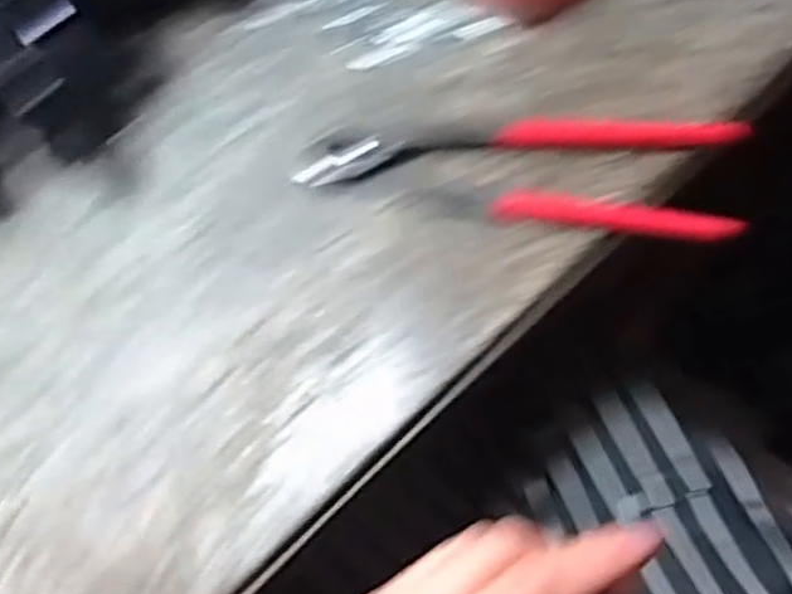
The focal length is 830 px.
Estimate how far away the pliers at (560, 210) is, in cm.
39.0
